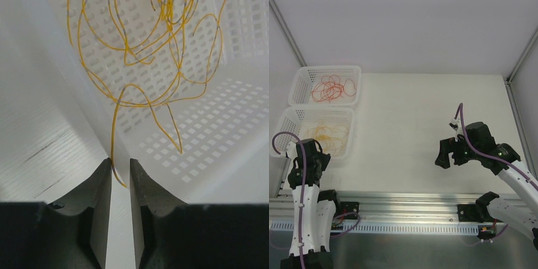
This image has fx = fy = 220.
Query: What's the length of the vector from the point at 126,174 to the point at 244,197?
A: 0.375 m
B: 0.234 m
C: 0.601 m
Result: A
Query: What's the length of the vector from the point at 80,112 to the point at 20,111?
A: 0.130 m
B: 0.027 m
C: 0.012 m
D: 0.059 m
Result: D
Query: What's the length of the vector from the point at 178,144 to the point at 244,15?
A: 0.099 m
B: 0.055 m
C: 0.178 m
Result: C
